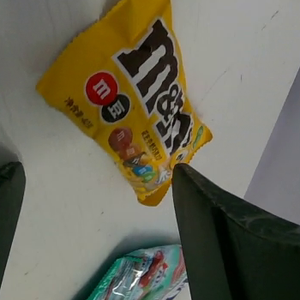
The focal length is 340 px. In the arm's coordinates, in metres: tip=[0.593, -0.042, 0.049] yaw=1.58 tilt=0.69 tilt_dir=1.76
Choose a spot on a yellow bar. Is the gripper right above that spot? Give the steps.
Yellow bar: at (127, 113)
Where the gripper would land: (68, 140)
Gap right in the picture ≈ 0.017 m
Gap up in the picture ≈ 0.023 m
Picture right, in the arm's axes = (cos(yaw), sin(yaw)) = (cos(1.58), sin(1.58)) = (-0.009, 1.000)
Picture up, in the arm's axes = (-sin(yaw), cos(yaw)) = (-1.000, -0.009)
Move = gap right · picture right + gap up · picture up = 0.017 · (-0.009, 1.000) + 0.023 · (-1.000, -0.009) = (-0.023, 0.017) m
New position = tip + move = (0.593, -0.042) + (-0.023, 0.017) = (0.570, -0.025) m
Distance to move = √((-0.023)² + 0.017²) = 0.029 m
Lined up (within 0.02 m)? 0.029 ≥ 0.02, so no
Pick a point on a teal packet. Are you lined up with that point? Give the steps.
Teal packet: at (131, 290)
Where the gripper would land: (68, 140)
Gap right in the picture ≈ 0.028 m
Gap up in the picture ≈ -0.184 m
Picture right, in the arm's axes = (cos(yaw), sin(yaw)) = (cos(1.58), sin(1.58)) = (-0.009, 1.000)
Picture up, in the arm's axes = (-sin(yaw), cos(yaw)) = (-1.000, -0.009)
Move = gap right · picture right + gap up · picture up = 0.028 · (-0.009, 1.000) + (-0.184) · (-1.000, -0.009) = (0.184, 0.030) m
New position = tip + move = (0.593, -0.042) + (0.184, 0.030) = (0.777, -0.012) m
Distance to move = √(0.184² + 0.030²) = 0.186 m
Lined up (within 0.02 m)? 0.186 ≥ 0.02, so no
